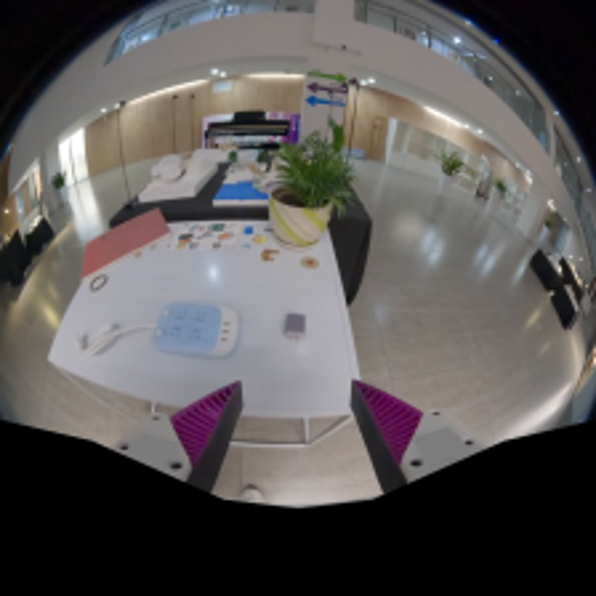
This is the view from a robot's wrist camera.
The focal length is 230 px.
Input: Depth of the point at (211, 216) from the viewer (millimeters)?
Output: approximately 871 millimeters
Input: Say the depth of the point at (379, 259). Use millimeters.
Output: approximately 2057 millimeters
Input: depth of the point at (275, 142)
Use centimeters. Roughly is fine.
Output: approximately 313 centimeters
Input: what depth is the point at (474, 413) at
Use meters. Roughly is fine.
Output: approximately 1.05 meters
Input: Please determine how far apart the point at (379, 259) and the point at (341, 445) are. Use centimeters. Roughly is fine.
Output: approximately 163 centimeters
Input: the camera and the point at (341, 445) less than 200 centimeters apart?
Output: yes
